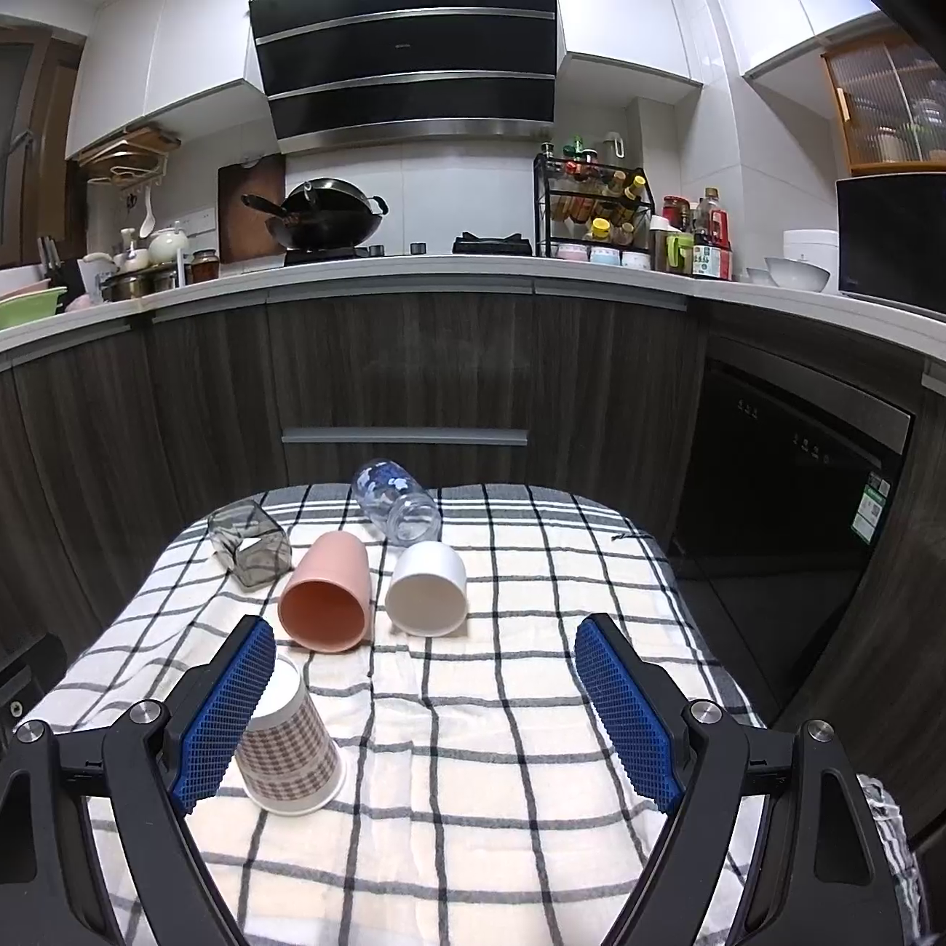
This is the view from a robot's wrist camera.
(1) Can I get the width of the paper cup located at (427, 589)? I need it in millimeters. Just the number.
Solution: 61
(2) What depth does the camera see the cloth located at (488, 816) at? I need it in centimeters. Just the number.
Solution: 22.1
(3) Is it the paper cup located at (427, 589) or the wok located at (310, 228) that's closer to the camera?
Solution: paper cup
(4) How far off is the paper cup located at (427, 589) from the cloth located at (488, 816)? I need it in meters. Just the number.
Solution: 0.181
